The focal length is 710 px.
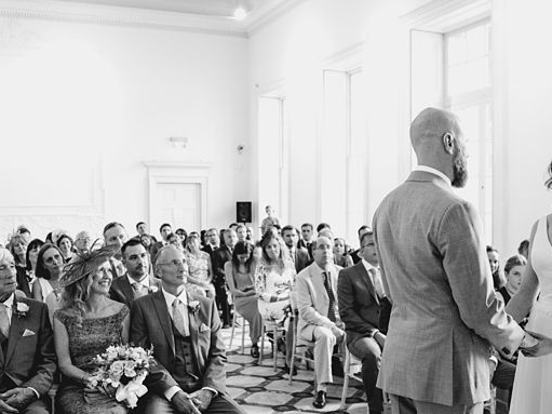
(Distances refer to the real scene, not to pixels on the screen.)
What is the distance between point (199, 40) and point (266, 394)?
447 inches

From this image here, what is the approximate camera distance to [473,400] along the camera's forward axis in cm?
250

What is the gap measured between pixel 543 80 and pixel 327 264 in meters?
3.71

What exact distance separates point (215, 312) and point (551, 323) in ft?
6.58

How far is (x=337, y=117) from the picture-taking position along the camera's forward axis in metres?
13.4

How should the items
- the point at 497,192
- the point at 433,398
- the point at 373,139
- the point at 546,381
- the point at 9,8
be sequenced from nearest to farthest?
the point at 433,398 → the point at 546,381 → the point at 497,192 → the point at 373,139 → the point at 9,8

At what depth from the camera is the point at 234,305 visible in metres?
8.79

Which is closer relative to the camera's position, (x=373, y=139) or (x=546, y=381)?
(x=546, y=381)

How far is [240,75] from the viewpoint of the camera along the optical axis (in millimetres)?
16615

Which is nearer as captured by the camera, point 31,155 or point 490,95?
point 490,95

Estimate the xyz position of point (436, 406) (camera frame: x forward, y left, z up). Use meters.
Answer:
(2.53, -0.57, -0.71)

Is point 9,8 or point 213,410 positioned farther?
point 9,8

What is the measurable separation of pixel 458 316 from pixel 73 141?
13.8 metres

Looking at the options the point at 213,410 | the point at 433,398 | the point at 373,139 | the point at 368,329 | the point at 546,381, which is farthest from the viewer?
the point at 373,139

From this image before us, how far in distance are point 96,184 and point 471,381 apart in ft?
44.9

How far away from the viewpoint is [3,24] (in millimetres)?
14809

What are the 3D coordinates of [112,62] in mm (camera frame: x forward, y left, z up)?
(15598, 3566, 3148)

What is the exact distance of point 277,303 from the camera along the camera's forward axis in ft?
25.0

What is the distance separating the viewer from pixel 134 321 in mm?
4167

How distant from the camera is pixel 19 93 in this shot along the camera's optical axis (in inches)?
585

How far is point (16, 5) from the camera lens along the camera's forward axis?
14.8 m

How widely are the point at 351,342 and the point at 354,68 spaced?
836 cm

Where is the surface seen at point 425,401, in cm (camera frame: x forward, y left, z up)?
(253, -53, -69)
